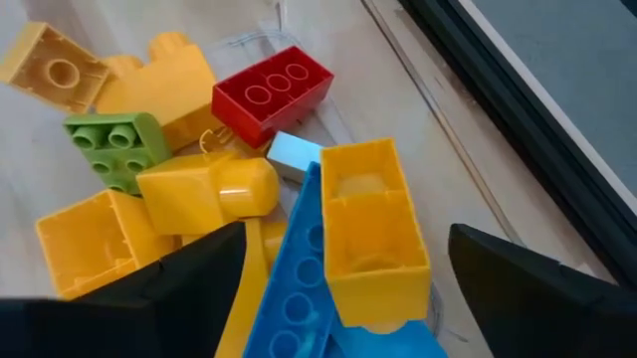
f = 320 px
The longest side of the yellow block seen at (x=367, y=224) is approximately 70 millimetres.
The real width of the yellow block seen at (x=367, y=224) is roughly 32 millimetres.
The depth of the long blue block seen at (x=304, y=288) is 139 millimetres.
